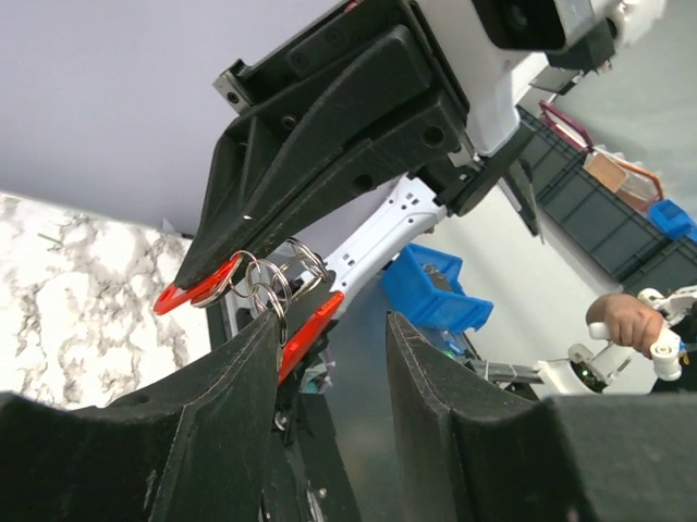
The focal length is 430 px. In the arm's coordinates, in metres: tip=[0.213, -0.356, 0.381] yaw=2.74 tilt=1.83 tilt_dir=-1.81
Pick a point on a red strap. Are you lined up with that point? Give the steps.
Red strap: pixel (172, 298)
Where the gripper would land, going straight down: below the image
Gap right in the image ≈ -0.052 m
Gap up in the image ≈ 0.017 m
Image right, in the arm's axes = (cos(yaw), sin(yaw)) = (cos(2.74), sin(2.74)) = (-0.920, 0.391)
Image up, in the arm's axes = (-sin(yaw), cos(yaw)) = (-0.391, -0.920)
Move = gap right · image right + gap up · image up = -0.052 · (-0.920, 0.391) + 0.017 · (-0.391, -0.920) = (0.041, -0.036) m
New position = tip + move = (0.213, -0.356) + (0.041, -0.036) = (0.254, -0.392) m
Distance to move = √(0.041² + (-0.036)²) = 0.055 m
Lined up (within 0.02 m)? 0.055 ≥ 0.02, so no
